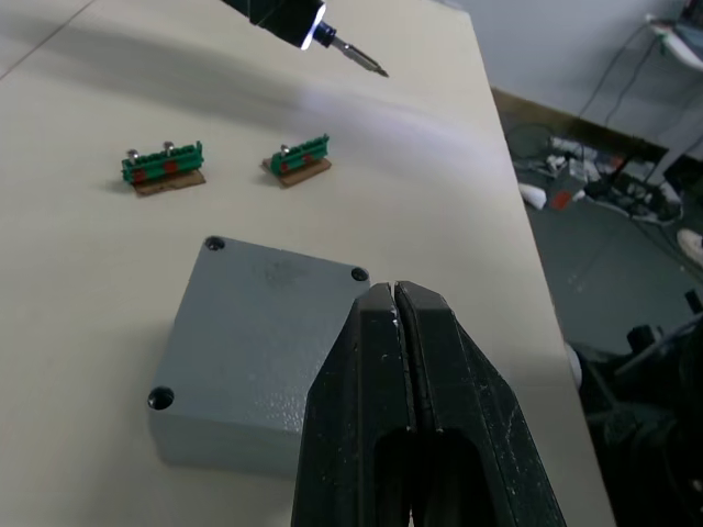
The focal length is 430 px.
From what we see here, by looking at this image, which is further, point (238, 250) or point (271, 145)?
point (271, 145)

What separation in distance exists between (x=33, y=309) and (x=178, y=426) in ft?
0.340

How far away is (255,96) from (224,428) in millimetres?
283

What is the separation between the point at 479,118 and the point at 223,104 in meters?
0.261

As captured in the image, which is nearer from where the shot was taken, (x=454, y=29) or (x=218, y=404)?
(x=218, y=404)

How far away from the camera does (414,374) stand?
0.215 feet

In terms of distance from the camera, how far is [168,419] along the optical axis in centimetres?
14.1

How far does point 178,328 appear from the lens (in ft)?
0.502

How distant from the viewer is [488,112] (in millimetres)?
461

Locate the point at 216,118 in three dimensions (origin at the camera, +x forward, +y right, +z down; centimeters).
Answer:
(31.9, -10.0, -10.8)

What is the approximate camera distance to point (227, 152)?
300 millimetres

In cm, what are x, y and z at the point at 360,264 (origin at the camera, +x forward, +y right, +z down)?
(26.6, 0.6, 0.1)

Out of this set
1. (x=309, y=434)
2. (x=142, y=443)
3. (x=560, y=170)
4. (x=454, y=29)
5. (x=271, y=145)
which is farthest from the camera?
(x=560, y=170)

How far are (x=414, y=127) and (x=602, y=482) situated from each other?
30.2 cm

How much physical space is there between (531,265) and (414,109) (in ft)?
0.637

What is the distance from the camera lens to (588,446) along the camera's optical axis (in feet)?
0.766

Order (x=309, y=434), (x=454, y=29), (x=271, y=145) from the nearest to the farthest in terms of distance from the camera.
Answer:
(x=309, y=434), (x=271, y=145), (x=454, y=29)

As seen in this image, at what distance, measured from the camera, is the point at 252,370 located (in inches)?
5.92

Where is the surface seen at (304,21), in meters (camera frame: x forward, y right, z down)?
(0.309, -0.033, -0.175)

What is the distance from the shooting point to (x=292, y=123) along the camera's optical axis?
340mm

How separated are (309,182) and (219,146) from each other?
0.068 metres

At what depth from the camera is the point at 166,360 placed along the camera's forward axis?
0.477 ft
